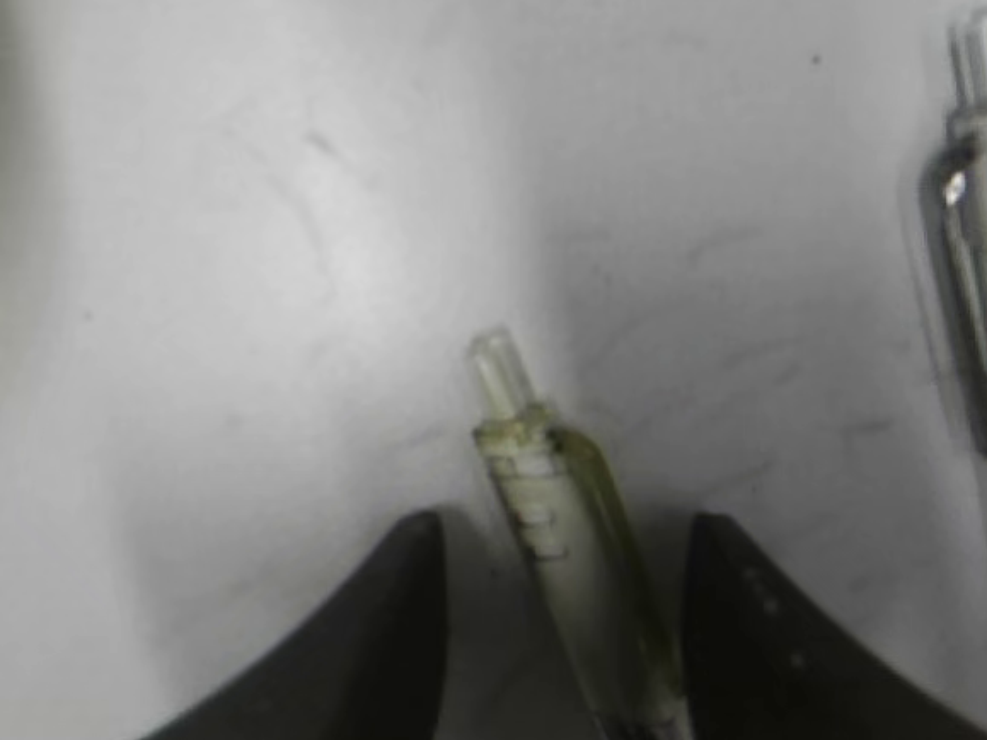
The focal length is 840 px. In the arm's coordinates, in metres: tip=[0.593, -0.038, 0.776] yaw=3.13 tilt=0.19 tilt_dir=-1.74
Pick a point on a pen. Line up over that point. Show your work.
Pen: at (571, 560)
Where the gripper would land: (561, 572)
Error right in the picture ≈ 0.001 m
Error up in the picture ≈ 0.004 m
Picture right, in the arm's axes = (cos(yaw), sin(yaw)) = (cos(3.13), sin(3.13)) = (-1.000, 0.012)
Picture up, in the arm's axes = (-sin(yaw), cos(yaw)) = (-0.012, -1.000)
Move = error right × picture right + error up × picture up = 0.001 × (-1.000, 0.012) + 0.004 × (-0.012, -1.000) = (-0.001, -0.004) m
Target = tip + move = (0.593, -0.038) + (-0.001, -0.004) = (0.592, -0.042) m
Length of the move = √((-0.001)² + (-0.004)²) = 0.004 m
Lined up before the move (within 0.02 m)? 0.004 < 0.02, so yes
